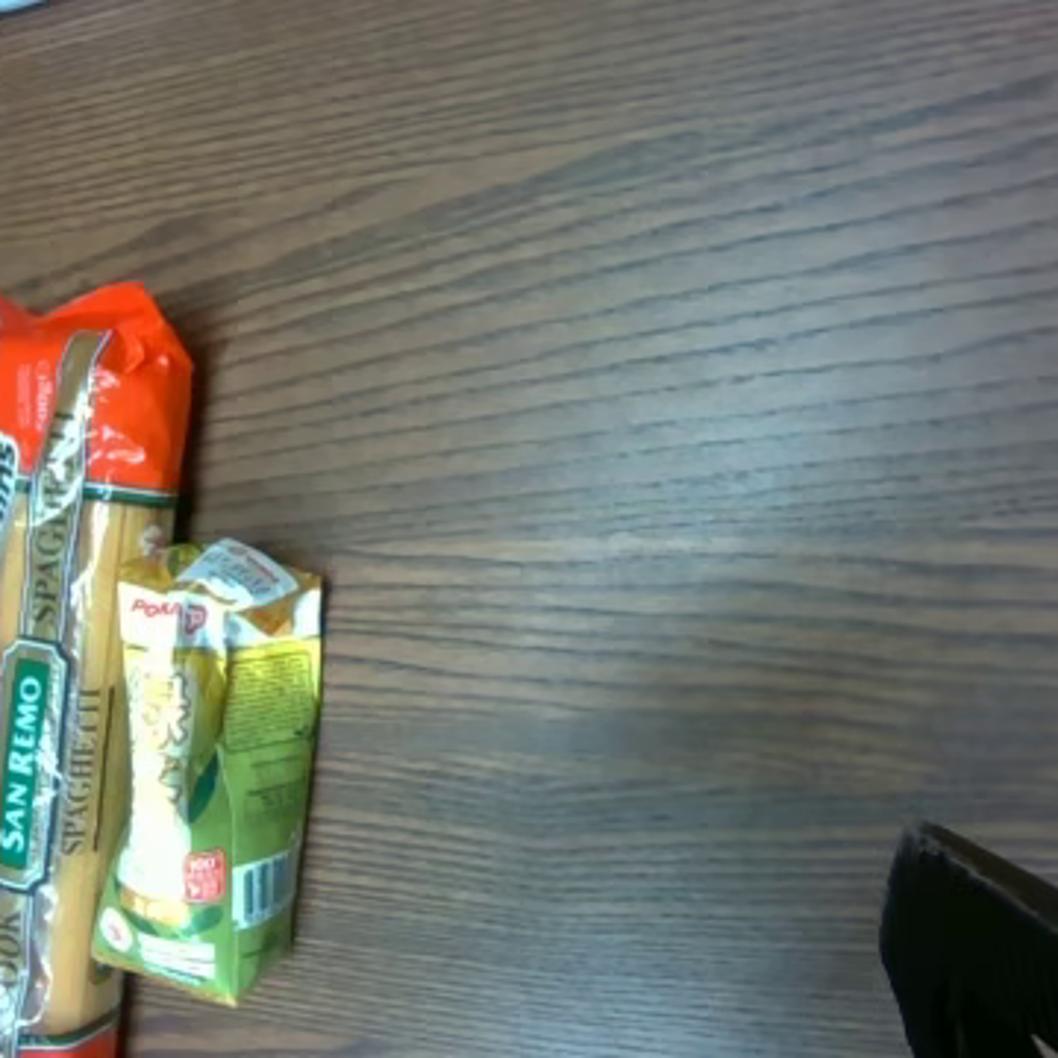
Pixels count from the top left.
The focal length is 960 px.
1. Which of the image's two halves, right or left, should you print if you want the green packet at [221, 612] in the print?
left
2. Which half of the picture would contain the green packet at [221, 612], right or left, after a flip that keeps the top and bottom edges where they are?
right
